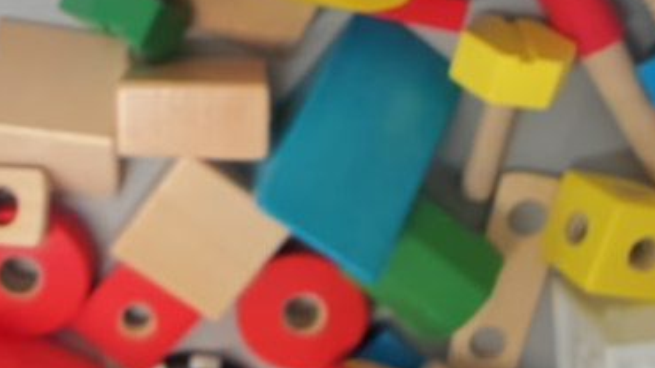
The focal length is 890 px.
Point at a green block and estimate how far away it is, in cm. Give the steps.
Location: (438, 278)
Edge pixels: (402, 324), (466, 229)
Apparent span = sqrt((466 - 402)^2 + (324 - 229)^2) = 115 px
Real span ≈ 3.8 cm
Distance = focal length * real span / apparent span = 890 * 3.8 / 115 = 29.4 cm
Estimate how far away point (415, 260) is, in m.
0.284
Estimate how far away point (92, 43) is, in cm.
29.2
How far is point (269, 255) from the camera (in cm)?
29.9
